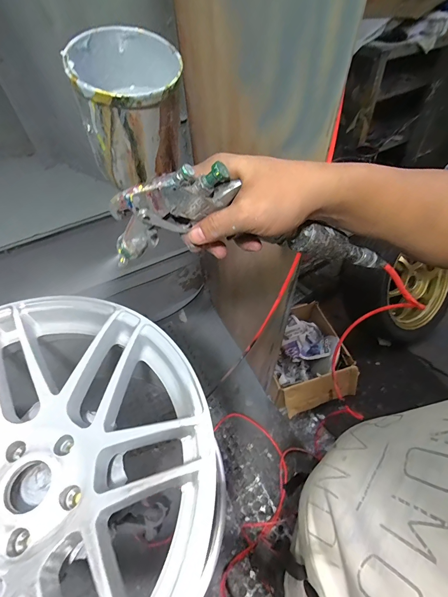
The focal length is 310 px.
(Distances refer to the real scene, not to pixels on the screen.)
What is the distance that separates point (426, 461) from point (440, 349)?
4.983ft

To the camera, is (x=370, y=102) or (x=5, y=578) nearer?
(x=5, y=578)

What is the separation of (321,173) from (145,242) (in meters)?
0.172

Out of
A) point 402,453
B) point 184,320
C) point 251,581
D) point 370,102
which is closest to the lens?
point 402,453

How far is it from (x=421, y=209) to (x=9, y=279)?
4.854ft

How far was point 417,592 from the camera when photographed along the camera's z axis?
0.209 meters

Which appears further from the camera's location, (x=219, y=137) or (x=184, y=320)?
(x=184, y=320)

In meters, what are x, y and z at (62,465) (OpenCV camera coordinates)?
(-0.230, 0.238, 0.436)

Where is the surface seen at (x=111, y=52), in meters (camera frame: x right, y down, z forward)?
(-0.086, -0.189, 0.235)

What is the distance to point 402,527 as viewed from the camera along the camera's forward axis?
24.9 cm

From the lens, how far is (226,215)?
0.252 m

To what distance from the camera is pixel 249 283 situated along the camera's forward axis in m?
1.080

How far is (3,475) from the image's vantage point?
16.97 inches

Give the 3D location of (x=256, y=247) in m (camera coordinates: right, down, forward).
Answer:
(0.031, -0.049, 0.295)

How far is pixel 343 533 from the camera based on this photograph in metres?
0.291

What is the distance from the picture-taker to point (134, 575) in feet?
3.531

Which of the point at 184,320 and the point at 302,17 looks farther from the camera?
the point at 184,320

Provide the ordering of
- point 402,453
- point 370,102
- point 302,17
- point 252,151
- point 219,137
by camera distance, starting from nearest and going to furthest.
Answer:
point 402,453 → point 302,17 → point 252,151 → point 219,137 → point 370,102

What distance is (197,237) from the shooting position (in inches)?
10.90

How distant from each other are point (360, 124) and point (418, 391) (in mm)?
1290

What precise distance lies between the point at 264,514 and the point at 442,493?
44.74 inches

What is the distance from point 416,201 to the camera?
294 mm

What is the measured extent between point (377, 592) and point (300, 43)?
674 mm
